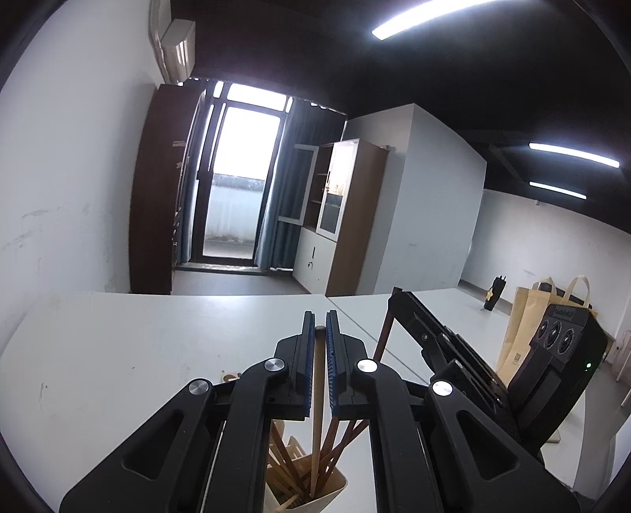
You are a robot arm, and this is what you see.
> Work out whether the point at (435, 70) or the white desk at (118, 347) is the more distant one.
point at (435, 70)
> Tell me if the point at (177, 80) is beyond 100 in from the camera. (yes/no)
No.
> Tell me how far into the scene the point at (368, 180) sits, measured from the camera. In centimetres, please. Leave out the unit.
211.4
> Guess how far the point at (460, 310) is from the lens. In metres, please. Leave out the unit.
1.073
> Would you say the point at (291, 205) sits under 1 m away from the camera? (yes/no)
No.
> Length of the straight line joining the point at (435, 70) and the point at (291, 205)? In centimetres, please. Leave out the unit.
225.2
